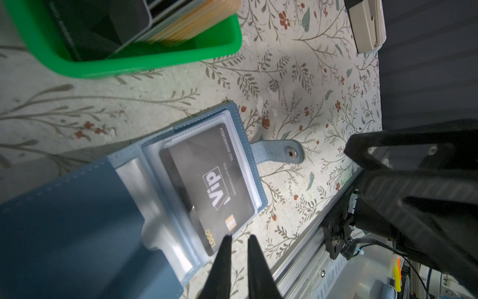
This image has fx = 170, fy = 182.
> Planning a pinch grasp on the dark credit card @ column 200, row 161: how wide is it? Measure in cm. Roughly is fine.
About 5 cm.
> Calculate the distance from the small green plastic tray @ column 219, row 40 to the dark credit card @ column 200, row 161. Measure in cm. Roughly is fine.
Somewhere around 8 cm.
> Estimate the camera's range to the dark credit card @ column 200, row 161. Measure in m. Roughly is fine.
Close to 0.12 m.
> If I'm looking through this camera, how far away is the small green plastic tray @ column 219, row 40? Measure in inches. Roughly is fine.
I'd say 4 in.
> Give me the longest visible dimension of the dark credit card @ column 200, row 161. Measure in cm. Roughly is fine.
Estimated 8 cm.
